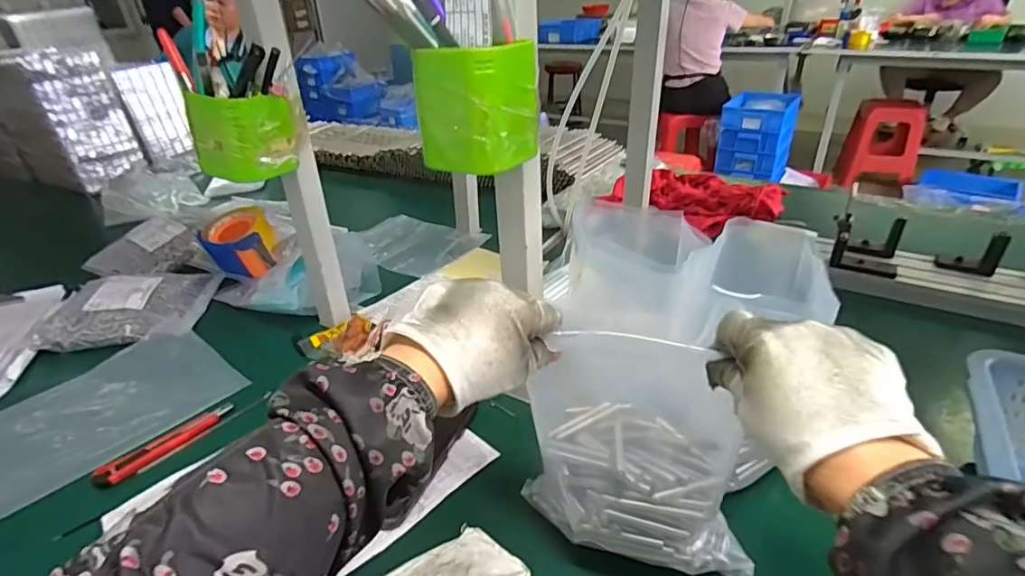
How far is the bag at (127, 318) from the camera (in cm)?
75.7
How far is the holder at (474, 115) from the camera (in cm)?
37.9
